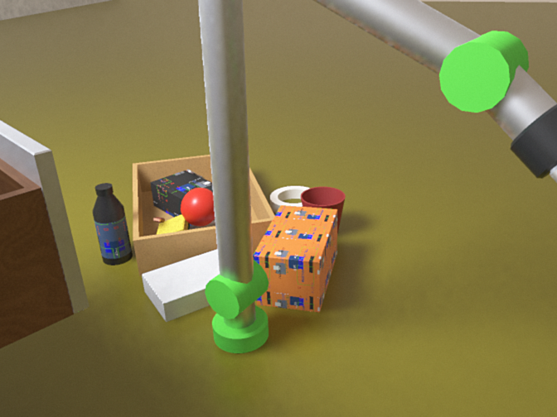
The depth offset of pixel (145,213) relative to the box at (181,285) is 12.4 inches.
Along the camera's viewing axis, pixel (331,198) is 43.8 inches out.
From the lens, the bottle at (111,227) is about 39.0 inches away.
The distance between the lens and pixel (264,185) is 52.3 inches.
Pixel (7,144) lies at roughly 15.7 inches from the camera.
